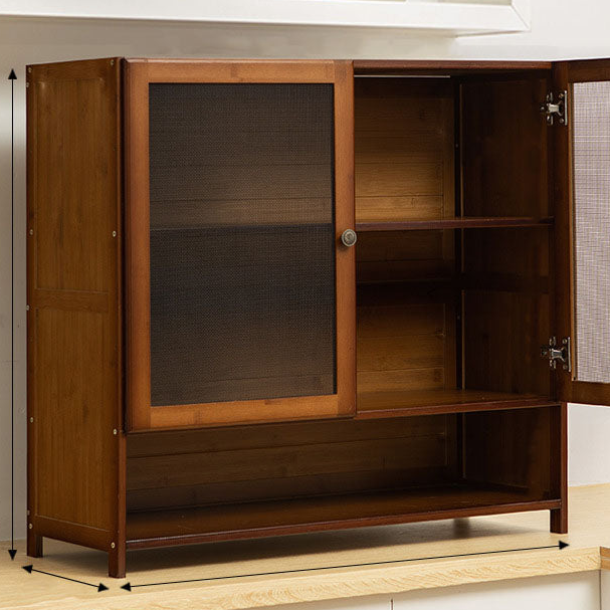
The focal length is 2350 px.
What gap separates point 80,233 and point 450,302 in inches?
49.4

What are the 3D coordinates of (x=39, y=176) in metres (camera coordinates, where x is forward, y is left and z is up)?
(4.46, 0.50, 0.24)

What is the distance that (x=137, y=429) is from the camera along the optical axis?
4.14 metres

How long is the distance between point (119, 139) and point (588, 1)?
2.00 metres

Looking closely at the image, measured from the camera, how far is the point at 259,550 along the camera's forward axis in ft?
15.3

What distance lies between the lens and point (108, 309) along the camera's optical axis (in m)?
4.17

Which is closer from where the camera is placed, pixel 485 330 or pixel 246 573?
pixel 246 573

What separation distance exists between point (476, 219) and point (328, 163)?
0.43 meters

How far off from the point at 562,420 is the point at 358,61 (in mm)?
877

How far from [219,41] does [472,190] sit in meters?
0.66

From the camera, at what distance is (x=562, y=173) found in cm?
471

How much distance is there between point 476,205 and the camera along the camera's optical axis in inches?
205

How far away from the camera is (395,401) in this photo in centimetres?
482

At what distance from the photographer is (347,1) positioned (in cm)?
472

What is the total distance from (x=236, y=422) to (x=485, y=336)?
3.45 feet

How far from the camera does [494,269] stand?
5.10 meters

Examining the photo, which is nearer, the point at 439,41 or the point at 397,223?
the point at 397,223

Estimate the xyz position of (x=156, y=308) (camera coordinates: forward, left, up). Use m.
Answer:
(4.17, 0.26, -0.01)

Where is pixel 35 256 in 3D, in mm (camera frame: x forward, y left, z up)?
(4524, 518, 93)

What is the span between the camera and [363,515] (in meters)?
4.60
